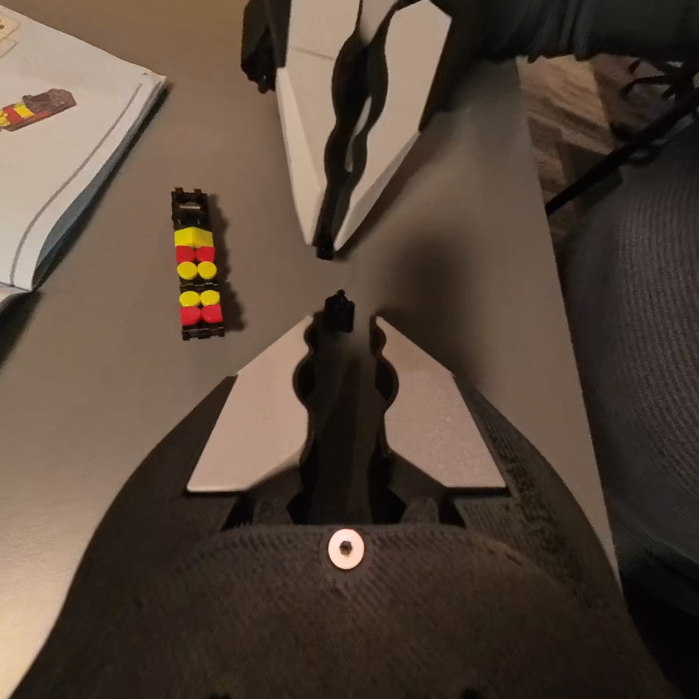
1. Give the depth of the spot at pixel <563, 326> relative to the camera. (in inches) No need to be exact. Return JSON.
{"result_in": 9}
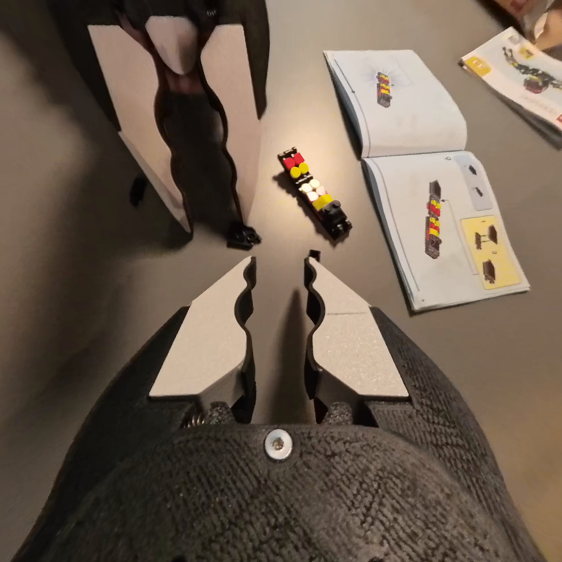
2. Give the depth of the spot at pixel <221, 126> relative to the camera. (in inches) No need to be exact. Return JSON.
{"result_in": 8}
